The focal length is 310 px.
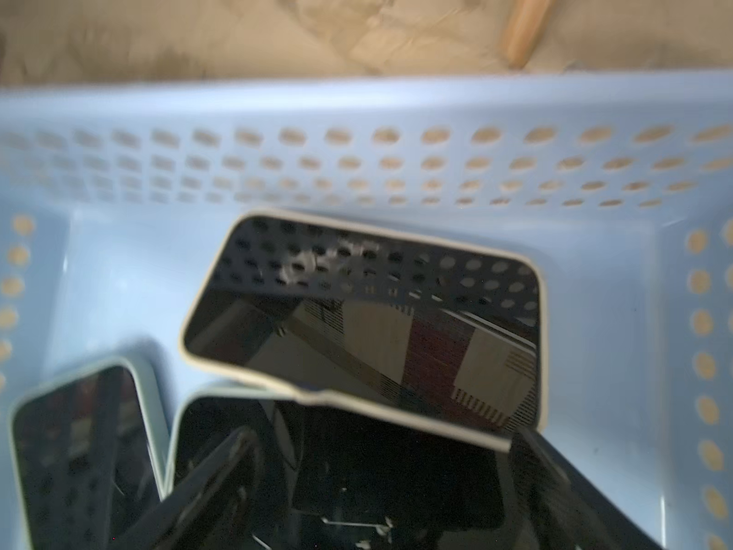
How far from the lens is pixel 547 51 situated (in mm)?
161

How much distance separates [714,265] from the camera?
0.109 metres

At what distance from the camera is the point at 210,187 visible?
0.488ft

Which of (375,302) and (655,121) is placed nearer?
(655,121)

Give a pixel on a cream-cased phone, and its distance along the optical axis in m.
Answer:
(370,319), 0.139 m

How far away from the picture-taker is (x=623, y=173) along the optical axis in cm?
10.3

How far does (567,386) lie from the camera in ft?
0.458

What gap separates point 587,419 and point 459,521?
7.2 centimetres

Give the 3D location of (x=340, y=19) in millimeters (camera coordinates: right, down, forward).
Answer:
(-15, -143, 185)

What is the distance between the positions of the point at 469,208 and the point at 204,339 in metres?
0.131

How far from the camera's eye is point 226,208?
0.172 m

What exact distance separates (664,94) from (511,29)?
4.30 inches

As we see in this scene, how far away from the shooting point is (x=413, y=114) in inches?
3.48

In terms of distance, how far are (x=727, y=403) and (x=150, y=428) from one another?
0.800 feet

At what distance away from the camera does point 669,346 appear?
0.425 ft

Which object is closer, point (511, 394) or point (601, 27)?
point (511, 394)

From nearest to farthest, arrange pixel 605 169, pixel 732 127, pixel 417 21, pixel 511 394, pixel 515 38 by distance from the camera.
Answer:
1. pixel 732 127
2. pixel 605 169
3. pixel 511 394
4. pixel 515 38
5. pixel 417 21

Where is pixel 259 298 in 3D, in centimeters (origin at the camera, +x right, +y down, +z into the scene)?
(-4.9, 1.0, 14.6)
